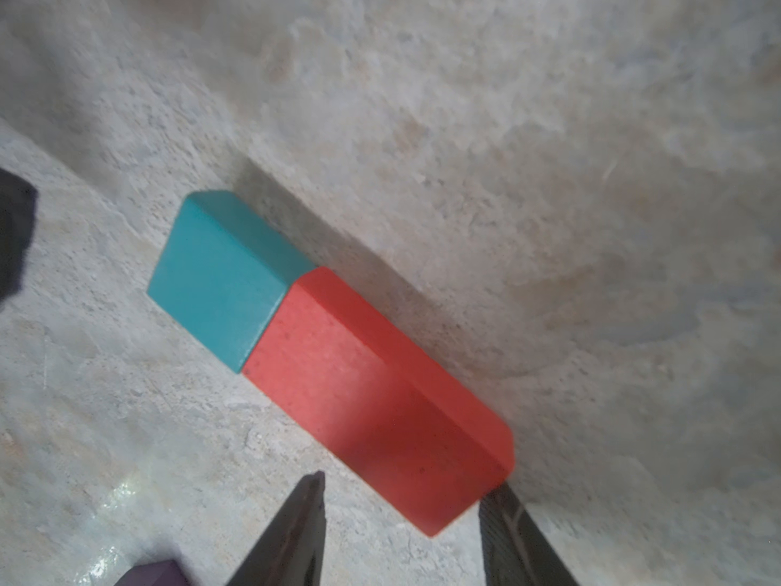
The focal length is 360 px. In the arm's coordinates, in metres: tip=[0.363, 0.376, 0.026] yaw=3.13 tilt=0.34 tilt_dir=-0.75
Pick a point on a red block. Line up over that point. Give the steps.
Red block: pixel (379, 400)
Spot straight below the gripper: (402, 486)
Offset right in the image: about -0.003 m
Offset up in the image: about 0.028 m
Image right, in the arm's axes = (cos(yaw), sin(yaw)) = (cos(3.13), sin(3.13)) = (-1.000, 0.012)
Image up, in the arm's axes = (-sin(yaw), cos(yaw)) = (-0.012, -1.000)
Move = offset right * image right + offset up * image up = -0.003 * (-1.000, 0.012) + 0.028 * (-0.012, -1.000) = (0.003, -0.028) m
Goal = tip + move = (0.363, 0.376) + (0.003, -0.028) = (0.366, 0.348) m
Length of the move = sqrt(0.003^2 + (-0.028)^2) = 0.028 m
Already lined up (within 0.02 m)? 0.028 >= 0.02, so no
